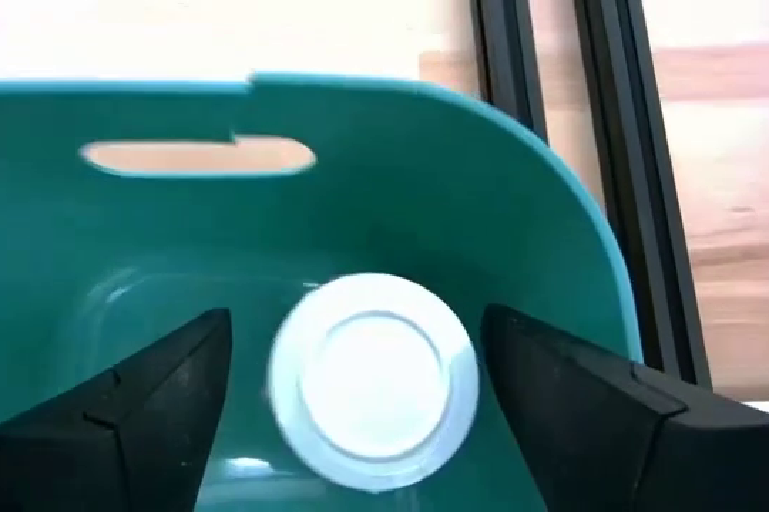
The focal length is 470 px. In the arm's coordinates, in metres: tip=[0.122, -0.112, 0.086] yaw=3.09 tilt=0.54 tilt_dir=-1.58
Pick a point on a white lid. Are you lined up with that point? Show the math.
White lid: pixel (406, 339)
Going straight down, the gripper lands at: (369, 332)
Offset right in the image ≈ 0.007 m
Offset up in the image ≈ -0.002 m
Image right, in the arm's axes = (cos(yaw), sin(yaw)) = (cos(3.09), sin(3.09)) = (-0.999, 0.052)
Image up, in the arm's axes = (-sin(yaw), cos(yaw)) = (-0.052, -0.999)
Move = offset right · image right + offset up · image up = 0.007 · (-0.999, 0.052) + (-0.002) · (-0.052, -0.999) = (-0.007, 0.002) m
Target = tip + move = (0.122, -0.112) + (-0.007, 0.002) = (0.115, -0.110) m
Distance to move = √((-0.007)² + 0.002²) = 0.007 m
Lined up (within 0.02 m)? 0.007 < 0.02, so yes
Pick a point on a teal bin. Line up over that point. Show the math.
Teal bin: pixel (49, 258)
Going straight down, the gripper lands at: (369, 332)
Offset right in the image ≈ -0.112 m
Offset up in the image ≈ 0.027 m
Image right, in the arm's axes = (cos(yaw), sin(yaw)) = (cos(3.09), sin(3.09)) = (-0.999, 0.052)
Image up, in the arm's axes = (-sin(yaw), cos(yaw)) = (-0.052, -0.999)
Move = offset right · image right + offset up · image up = -0.112 · (-0.999, 0.052) + 0.027 · (-0.052, -0.999) = (0.110, -0.033) m
Target = tip + move = (0.122, -0.112) + (0.110, -0.033) = (0.232, -0.145) m
Distance to move = √(0.110² + (-0.033)²) = 0.115 m
Lined up already (within 0.02 m)? 0.115 ≥ 0.02, so no
